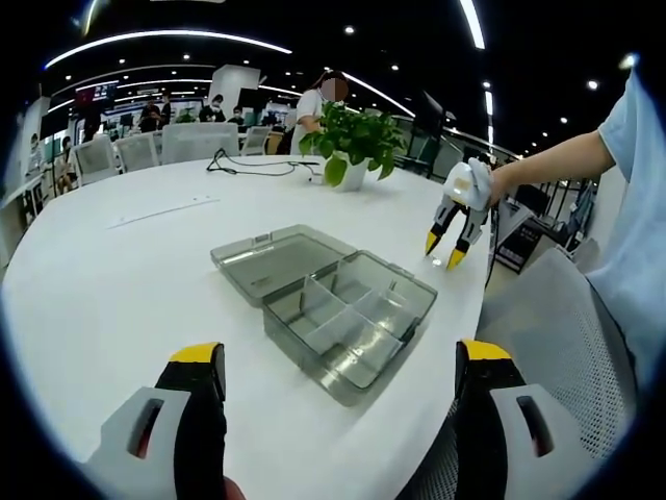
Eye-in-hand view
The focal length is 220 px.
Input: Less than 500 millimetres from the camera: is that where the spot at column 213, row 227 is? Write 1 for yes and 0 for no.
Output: 1
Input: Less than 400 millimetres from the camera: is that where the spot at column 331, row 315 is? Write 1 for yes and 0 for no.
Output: 1
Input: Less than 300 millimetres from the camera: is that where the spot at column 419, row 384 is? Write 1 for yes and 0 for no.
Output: 1
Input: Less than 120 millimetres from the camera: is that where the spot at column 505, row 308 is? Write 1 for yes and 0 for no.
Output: 0
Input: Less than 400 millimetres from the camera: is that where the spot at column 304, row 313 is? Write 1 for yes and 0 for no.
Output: 1
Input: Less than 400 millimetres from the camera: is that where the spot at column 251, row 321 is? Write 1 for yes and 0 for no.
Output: 1
